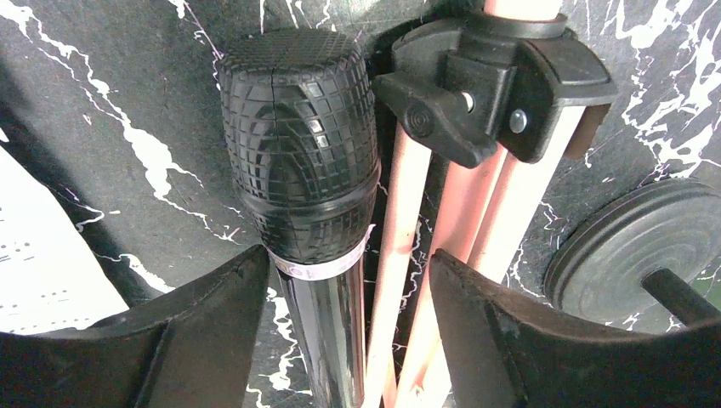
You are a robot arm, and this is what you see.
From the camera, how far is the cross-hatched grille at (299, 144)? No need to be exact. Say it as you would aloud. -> Nine centimetres
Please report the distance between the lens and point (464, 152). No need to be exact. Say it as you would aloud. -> Eight centimetres
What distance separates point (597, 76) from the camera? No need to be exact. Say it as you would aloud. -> Eight centimetres
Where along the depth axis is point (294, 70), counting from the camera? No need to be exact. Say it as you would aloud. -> Eight centimetres
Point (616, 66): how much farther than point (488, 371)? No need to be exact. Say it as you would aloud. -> Six centimetres
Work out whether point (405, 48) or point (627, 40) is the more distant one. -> Point (627, 40)
